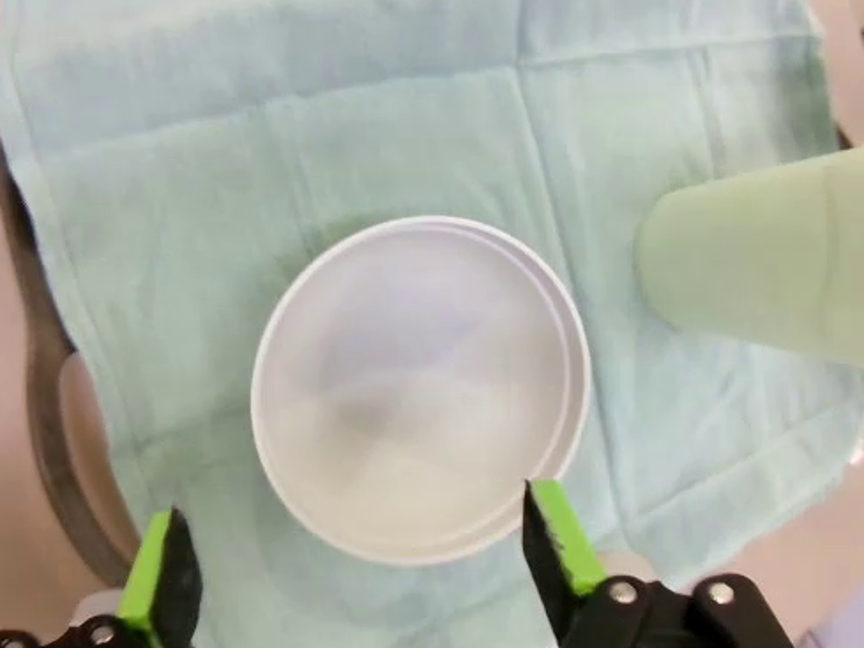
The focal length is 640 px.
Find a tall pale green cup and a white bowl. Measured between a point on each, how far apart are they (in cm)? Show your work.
Tall pale green cup: pixel (847, 256), depth ≈ 16.1 cm
White bowl: pixel (423, 366), depth ≈ 24.1 cm
Gap across the image ≈ 13.1 cm
Depth gap = 24.1 - 16.1 = 8.0 cm
Straight-line distance = √(gap across the image² + depth gap²) = √(13.1² + 8.0²) = 15.3 cm
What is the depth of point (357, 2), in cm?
21.8
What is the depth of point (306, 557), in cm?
24.2
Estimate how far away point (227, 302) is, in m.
0.225
